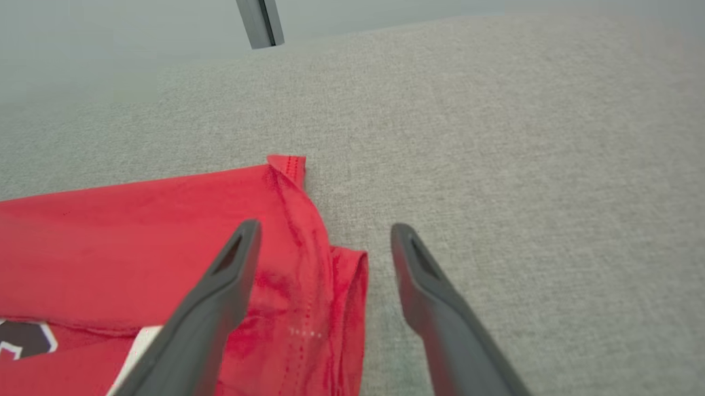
<question>Compute the depth of pixel <481, 228> in camera coordinates. Answer in centimeters.</question>
<answer>15.5</answer>
<question>Compare the depth of pixel <354, 304> and pixel <491, 144>. Which is farther?</question>
<answer>pixel <491, 144></answer>
<question>how far is it pixel <481, 228> to the red hem located at <303, 297>
Answer in centimeters.</question>
<answer>8.6</answer>
<question>What is the distance between pixel <199, 348> and pixel <674, 148>, measured point to point? Answer in centimeters.</question>
<answer>24.1</answer>
<question>What's the camera's distance to pixel <182, 71>? Answer in centimeters.</question>
<answer>31.3</answer>
